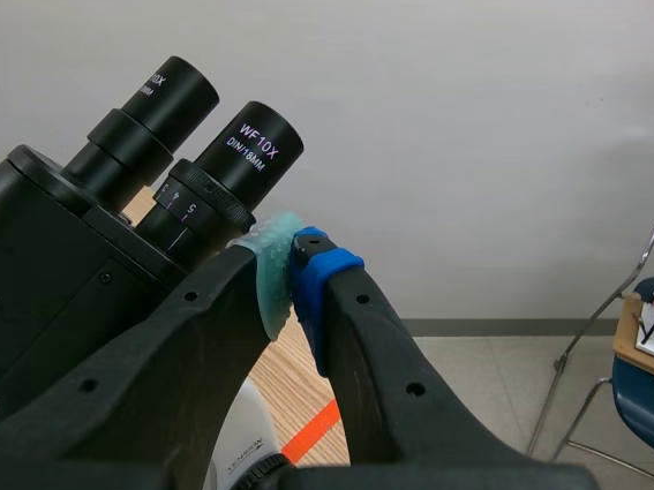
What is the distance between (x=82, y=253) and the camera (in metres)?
0.141

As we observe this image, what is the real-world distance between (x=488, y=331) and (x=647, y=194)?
2.055 feet

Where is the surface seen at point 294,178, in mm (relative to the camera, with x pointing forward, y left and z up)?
(1105, 79, 164)

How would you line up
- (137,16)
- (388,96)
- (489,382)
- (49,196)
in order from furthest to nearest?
(489,382) → (388,96) → (137,16) → (49,196)

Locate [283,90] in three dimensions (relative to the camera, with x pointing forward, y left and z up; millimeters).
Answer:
(960, 94, 331)

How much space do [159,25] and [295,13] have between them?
265mm

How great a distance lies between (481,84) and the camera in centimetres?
96.9

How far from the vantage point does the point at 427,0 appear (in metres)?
0.855

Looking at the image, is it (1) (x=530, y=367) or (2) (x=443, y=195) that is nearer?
(2) (x=443, y=195)

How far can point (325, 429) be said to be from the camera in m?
0.457

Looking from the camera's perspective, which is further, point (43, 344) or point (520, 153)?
point (520, 153)

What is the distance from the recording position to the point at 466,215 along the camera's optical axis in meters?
1.201

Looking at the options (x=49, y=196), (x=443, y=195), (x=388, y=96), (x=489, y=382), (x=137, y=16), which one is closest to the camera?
(x=49, y=196)

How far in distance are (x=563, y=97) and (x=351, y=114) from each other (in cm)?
47.9

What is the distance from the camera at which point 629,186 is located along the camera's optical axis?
3.747 feet

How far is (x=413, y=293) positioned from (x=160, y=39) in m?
0.959

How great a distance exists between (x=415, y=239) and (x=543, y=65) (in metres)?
0.529

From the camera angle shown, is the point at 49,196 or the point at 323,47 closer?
the point at 49,196

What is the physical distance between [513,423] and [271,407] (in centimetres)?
106.0

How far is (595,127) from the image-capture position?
1.040 metres

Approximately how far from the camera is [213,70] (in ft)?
3.041

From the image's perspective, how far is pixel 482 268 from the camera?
133.0cm

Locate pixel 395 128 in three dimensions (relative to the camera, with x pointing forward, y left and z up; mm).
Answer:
(1028, -156, 267)
